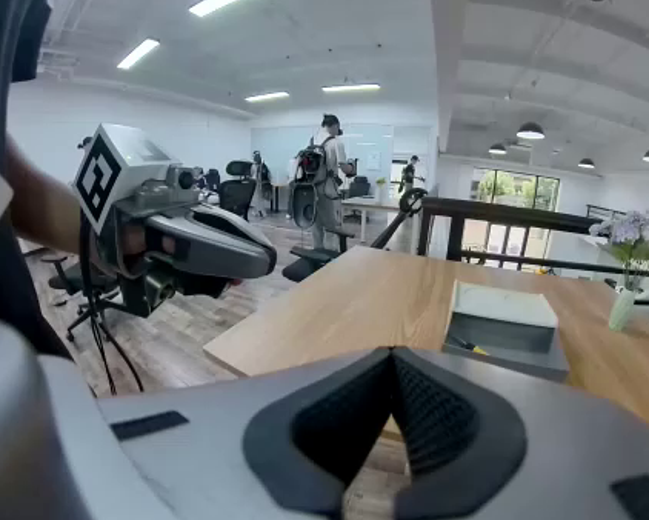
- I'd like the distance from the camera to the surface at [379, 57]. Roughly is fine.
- approx. 11 feet
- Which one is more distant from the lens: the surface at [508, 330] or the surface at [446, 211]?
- the surface at [446, 211]
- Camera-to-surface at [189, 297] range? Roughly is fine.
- approx. 7 feet
